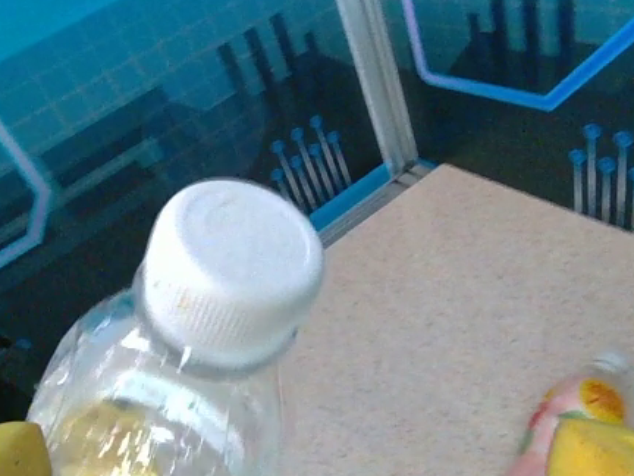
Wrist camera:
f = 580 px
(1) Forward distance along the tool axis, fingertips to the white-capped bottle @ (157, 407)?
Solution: Approximately 1.6 cm
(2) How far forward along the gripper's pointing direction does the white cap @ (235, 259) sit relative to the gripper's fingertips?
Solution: Approximately 1.7 cm
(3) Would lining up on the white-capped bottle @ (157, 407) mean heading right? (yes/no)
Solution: No
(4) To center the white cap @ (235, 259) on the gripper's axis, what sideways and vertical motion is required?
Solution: Left: 1.0 cm, then up: 2.6 cm
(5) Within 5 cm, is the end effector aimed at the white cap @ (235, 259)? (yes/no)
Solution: Yes
